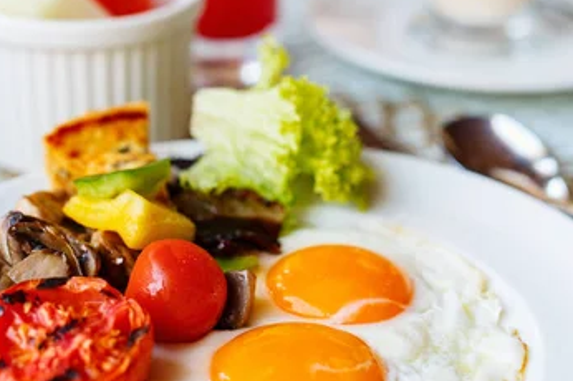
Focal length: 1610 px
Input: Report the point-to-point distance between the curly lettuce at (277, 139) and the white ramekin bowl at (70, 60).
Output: 10.3 cm
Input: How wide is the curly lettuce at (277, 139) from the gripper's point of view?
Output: 6.9 cm
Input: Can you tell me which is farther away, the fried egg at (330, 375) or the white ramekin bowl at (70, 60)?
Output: the white ramekin bowl
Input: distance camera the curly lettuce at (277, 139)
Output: 58.9 cm
